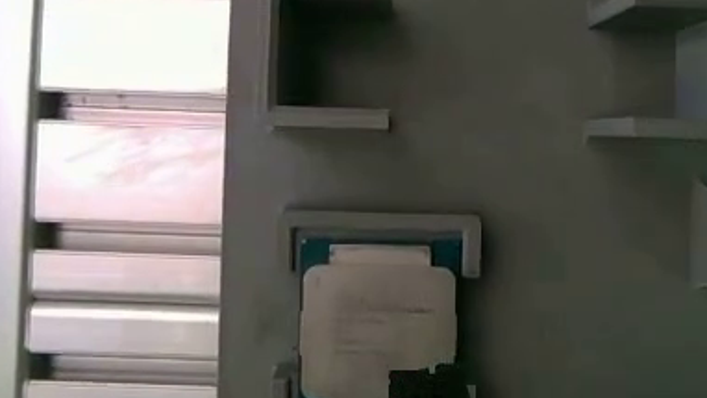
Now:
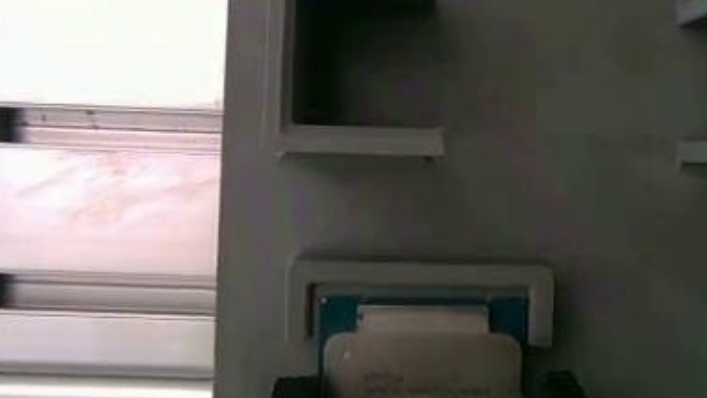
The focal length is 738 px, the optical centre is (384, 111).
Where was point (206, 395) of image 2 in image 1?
[213, 317]
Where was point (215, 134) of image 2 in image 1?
[220, 113]
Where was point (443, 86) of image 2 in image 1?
[399, 75]
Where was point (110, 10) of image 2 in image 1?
[137, 15]
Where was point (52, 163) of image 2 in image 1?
[93, 136]
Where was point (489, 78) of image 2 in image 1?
[436, 69]
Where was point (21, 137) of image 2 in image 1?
[67, 116]
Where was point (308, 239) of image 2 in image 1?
[293, 195]
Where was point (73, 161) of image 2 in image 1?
[109, 135]
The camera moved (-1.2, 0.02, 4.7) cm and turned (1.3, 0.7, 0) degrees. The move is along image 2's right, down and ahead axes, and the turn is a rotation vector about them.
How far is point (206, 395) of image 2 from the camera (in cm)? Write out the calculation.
In image 1: (213, 317)
Lens distortion: small
Corrected for the turn = (213, 317) rotated by (-1.3, -0.7, 0) degrees = (202, 336)
Disparity in y = 336 - 395 = -59 px
Pixels from centre = 336 - 111 = 225 px
Depth = (focal length * move down - pixels from centre * move ahead) / disparity = (738 * 0.02 - 225 * 4.7) / (-59) = (14.76 - 1057.5) / (-59) = -1042.74 / (-59) = 17.7 cm
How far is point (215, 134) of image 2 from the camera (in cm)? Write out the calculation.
In image 1: (220, 113)
Lens distortion: small
Corrected for the turn = (220, 113) rotated by (-1.3, -0.7, 0) degrees = (210, 130)
Disparity in x = 210 - 215 = -5 px, too small to triangulate
Estimated depth ~ 18.0 cm
